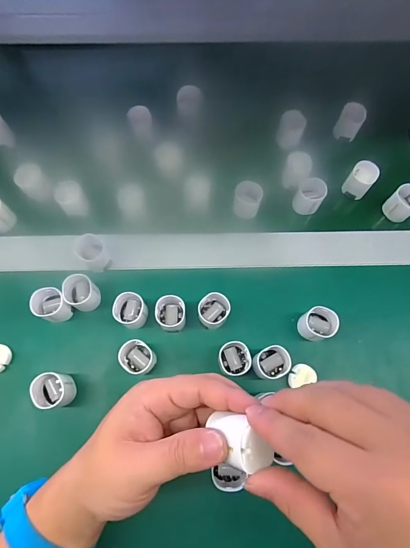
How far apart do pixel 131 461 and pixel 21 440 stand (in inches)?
7.16

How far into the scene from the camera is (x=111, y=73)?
3.334 feet

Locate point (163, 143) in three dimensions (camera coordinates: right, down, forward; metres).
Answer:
(-0.132, -0.414, 1.127)

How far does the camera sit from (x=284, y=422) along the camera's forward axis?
187 mm

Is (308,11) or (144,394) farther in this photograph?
(308,11)

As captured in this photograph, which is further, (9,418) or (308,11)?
(308,11)

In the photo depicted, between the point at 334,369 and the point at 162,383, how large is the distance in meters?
0.20

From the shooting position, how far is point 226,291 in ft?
1.26

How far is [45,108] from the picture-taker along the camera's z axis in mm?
1052

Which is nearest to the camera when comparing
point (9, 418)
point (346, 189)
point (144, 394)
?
point (144, 394)

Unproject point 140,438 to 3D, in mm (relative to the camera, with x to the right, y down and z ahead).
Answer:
(-41, 104, 224)

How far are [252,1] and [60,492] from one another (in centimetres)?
119.5

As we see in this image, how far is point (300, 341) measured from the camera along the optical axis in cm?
36.1

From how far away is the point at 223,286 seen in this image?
384 mm

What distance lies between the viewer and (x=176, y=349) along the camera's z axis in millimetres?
362

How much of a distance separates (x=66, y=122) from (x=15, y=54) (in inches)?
7.84

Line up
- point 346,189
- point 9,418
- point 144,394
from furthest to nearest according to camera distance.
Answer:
1. point 346,189
2. point 9,418
3. point 144,394

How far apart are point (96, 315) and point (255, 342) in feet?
0.55

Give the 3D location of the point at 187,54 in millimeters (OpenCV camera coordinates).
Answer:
(-47, -603, 976)

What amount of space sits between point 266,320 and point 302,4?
3.633 ft

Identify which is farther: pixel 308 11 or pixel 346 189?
pixel 308 11

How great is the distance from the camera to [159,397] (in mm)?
233

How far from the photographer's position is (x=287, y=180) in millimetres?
416
